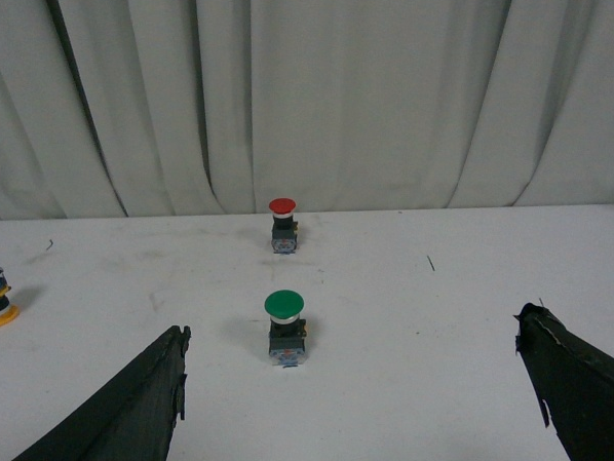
**Question:** Depth to the spot at pixel (111,302), please. Use inches. No need to be exact. Number only.
**Answer:** 20

**Question:** Depth to the green push button seen at (284,327), please. Use inches. No need to be exact. Number only.
**Answer:** 15

**Question:** Depth to the red push button seen at (283,224), please. Use inches. No need to be exact. Number only.
**Answer:** 23

**Question:** Depth to the spot at pixel (145,297), please. Use inches. No need to be exact. Number only.
**Answer:** 21

